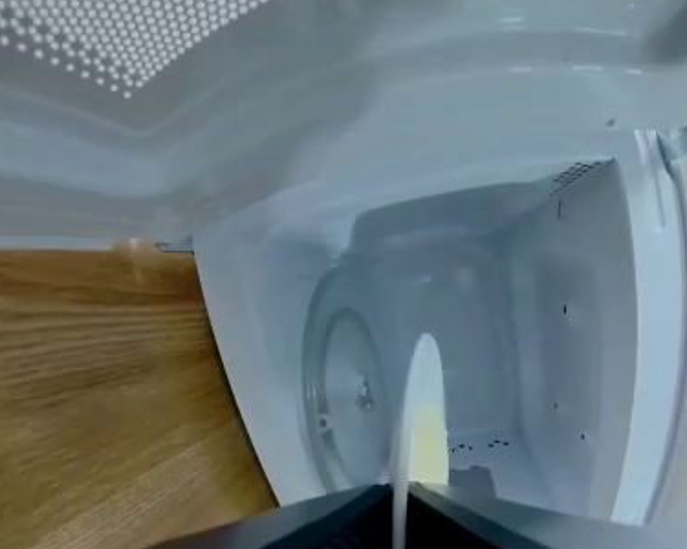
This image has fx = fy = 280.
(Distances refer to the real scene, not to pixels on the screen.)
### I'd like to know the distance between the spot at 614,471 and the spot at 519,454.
23.2 cm.

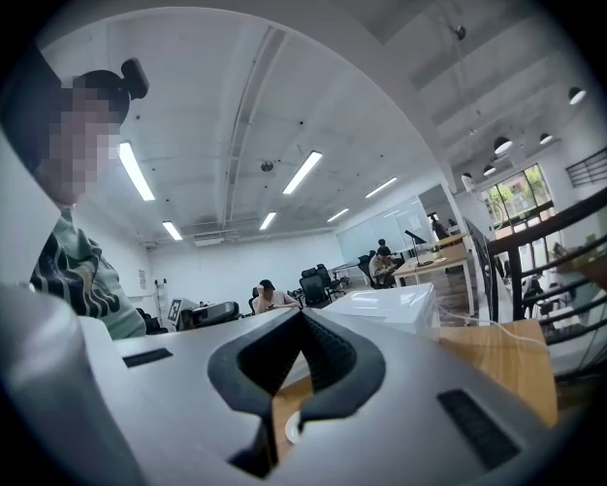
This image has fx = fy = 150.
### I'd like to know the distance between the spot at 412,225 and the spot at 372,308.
520.8 cm.

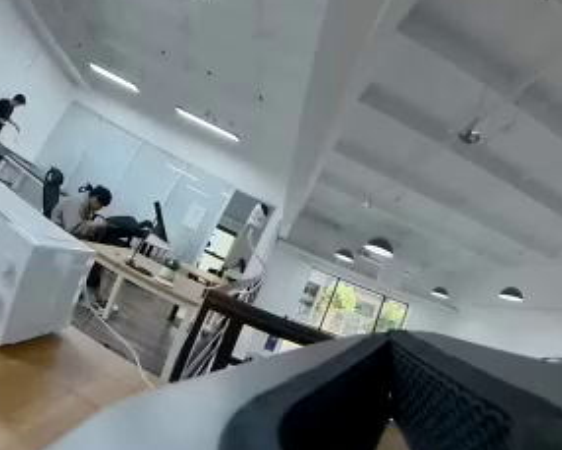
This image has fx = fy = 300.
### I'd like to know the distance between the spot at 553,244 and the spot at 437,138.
368.6 cm.

